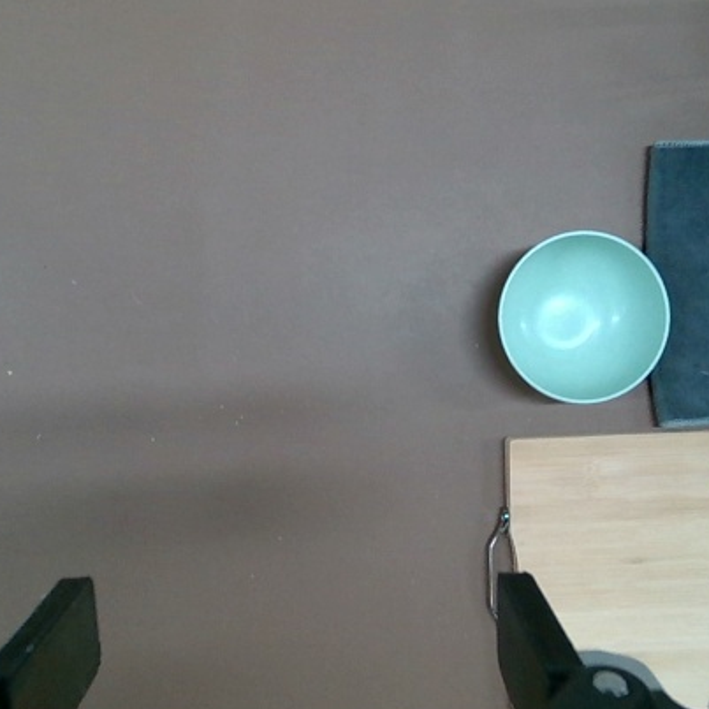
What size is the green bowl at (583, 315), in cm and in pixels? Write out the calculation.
True size ~ 13.4 cm
Edges: (584, 231), (584, 402)
Size in the image = 402 - 231 = 171 px
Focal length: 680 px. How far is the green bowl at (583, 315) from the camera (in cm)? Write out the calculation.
Distance = focal length * true size / size in the image = 680 * 13.4 / 171 = 53.3 cm
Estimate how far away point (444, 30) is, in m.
0.573
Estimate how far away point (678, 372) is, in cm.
57.2
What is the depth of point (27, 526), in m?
0.580
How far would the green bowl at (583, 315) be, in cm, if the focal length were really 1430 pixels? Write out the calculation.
Distance = focal length * true size / size in the image = 1430 * 13.4 / 171 = 112.1 cm
